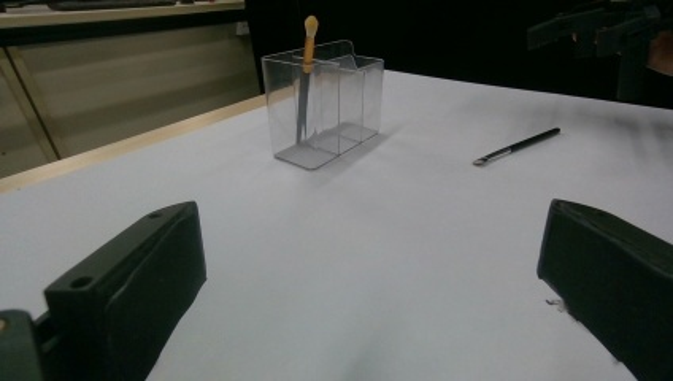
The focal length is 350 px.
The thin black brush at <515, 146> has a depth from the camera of 0.37 meters.
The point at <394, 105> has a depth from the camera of 0.51 meters.
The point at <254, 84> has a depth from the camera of 1.89 meters.
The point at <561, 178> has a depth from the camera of 0.32 meters.
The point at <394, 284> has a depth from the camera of 0.21 meters.
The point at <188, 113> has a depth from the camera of 1.62 meters.
